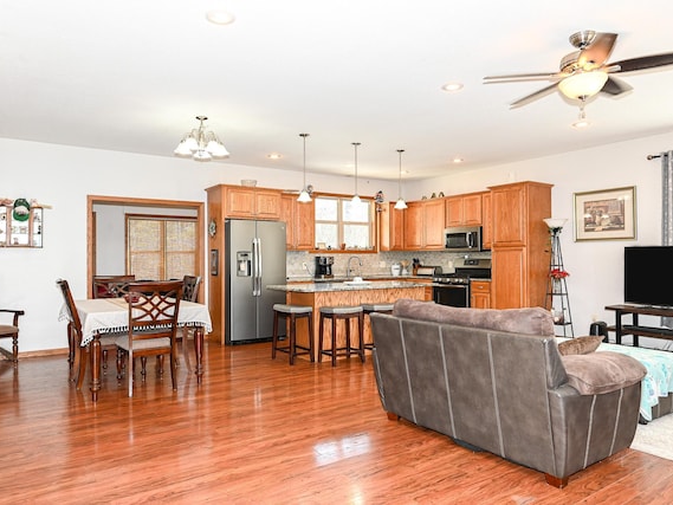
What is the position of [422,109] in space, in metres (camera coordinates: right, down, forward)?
(0.85, -1.41, 5.07)

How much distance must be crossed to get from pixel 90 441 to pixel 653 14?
4.46 meters

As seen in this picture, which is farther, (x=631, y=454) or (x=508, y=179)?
(x=508, y=179)

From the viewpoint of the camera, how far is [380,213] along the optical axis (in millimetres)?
9402

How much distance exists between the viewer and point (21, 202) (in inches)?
238

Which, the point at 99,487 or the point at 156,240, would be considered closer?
the point at 99,487

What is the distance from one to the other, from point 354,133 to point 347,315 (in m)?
2.12

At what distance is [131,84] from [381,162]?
4.33 meters

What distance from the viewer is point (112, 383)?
482 cm

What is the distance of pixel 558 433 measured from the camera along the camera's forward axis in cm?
259

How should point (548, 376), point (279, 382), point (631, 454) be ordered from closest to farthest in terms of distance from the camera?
point (548, 376) → point (631, 454) → point (279, 382)

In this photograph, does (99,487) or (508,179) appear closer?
(99,487)

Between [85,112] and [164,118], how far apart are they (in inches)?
29.7

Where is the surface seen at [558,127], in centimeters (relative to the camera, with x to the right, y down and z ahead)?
(252, -142, 588)

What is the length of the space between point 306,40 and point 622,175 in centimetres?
507

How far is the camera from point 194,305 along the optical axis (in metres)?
4.93

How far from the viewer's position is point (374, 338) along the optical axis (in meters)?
3.73

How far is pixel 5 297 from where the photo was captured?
608cm

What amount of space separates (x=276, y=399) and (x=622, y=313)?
168 inches

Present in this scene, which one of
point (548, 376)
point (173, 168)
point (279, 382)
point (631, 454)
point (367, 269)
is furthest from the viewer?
point (367, 269)

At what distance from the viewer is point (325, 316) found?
5.64 metres

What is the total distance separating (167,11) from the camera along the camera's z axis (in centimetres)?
300

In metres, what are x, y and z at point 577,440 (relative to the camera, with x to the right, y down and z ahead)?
(1.23, 0.96, 2.64)
